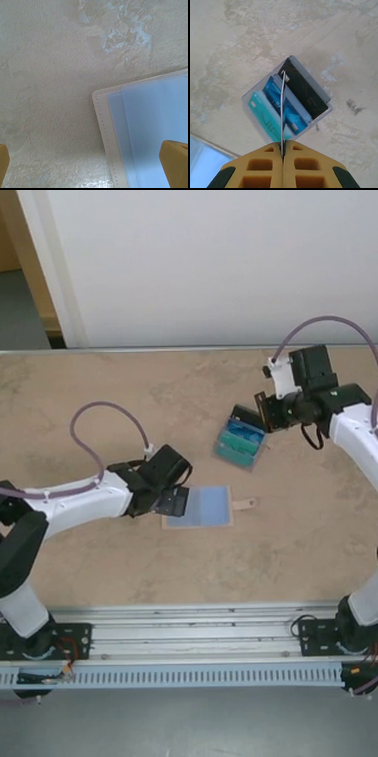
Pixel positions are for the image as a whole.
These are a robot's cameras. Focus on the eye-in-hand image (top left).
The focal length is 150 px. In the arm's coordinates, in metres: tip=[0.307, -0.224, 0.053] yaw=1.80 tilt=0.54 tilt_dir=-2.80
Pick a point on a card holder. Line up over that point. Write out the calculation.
Card holder: pixel (153, 129)
Going straight down, the gripper lands at: (85, 136)
Gap right in the image ≈ 0.055 m
Gap up in the image ≈ 0.008 m
Image right, in the arm's axes = (cos(yaw), sin(yaw)) = (cos(1.80), sin(1.80)) = (-0.227, 0.974)
Image up, in the arm's axes = (-sin(yaw), cos(yaw)) = (-0.974, -0.227)
Move = gap right · image right + gap up · image up = 0.055 · (-0.227, 0.974) + 0.008 · (-0.974, -0.227) = (-0.020, 0.052) m
New position = tip + move = (0.307, -0.224) + (-0.020, 0.052) = (0.287, -0.172) m
Length of the move = √((-0.020)² + 0.052²) = 0.056 m
Lined up already (within 0.02 m)? 0.056 ≥ 0.02, so no
